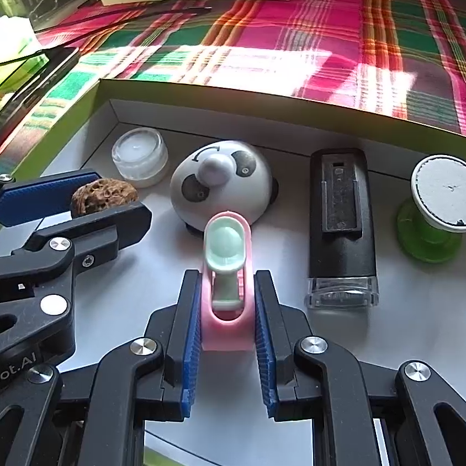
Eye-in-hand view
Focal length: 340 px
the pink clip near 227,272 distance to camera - 4.4 inches
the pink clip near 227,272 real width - 0.7 inches
